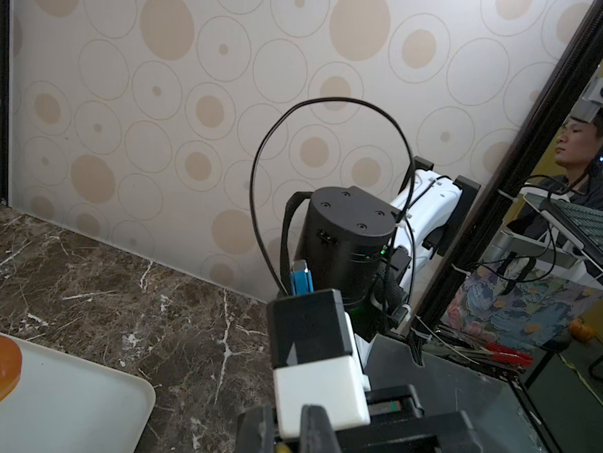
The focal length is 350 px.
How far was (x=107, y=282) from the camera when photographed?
64.9 centimetres

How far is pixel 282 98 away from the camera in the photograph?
2.206ft

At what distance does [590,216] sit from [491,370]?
0.399 m

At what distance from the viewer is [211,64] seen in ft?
2.152

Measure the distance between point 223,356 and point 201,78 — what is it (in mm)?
488

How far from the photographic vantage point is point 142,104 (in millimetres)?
693

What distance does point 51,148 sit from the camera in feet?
2.434

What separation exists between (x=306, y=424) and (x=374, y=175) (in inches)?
26.24

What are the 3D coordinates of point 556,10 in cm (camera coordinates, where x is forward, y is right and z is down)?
(59.5, 41.9, -33.4)

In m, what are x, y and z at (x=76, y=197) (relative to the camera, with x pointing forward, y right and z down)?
(0.782, -0.525, -0.064)

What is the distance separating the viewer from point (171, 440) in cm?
45.7

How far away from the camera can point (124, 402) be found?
47.2cm

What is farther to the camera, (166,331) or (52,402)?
(166,331)

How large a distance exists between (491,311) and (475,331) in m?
0.069

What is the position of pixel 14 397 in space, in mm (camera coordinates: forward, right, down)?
(425, -365, 203)

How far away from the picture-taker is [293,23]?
0.622 metres

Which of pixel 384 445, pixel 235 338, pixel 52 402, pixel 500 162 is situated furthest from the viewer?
pixel 500 162

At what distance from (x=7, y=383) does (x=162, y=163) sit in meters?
0.453

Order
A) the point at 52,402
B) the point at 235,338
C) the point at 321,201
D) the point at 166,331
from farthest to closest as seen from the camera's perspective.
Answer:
the point at 235,338 > the point at 166,331 > the point at 52,402 > the point at 321,201

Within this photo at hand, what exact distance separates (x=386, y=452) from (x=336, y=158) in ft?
1.918

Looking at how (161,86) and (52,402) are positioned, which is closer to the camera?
(52,402)

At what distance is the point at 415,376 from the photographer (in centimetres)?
74.0

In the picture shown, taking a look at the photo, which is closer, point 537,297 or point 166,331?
point 166,331
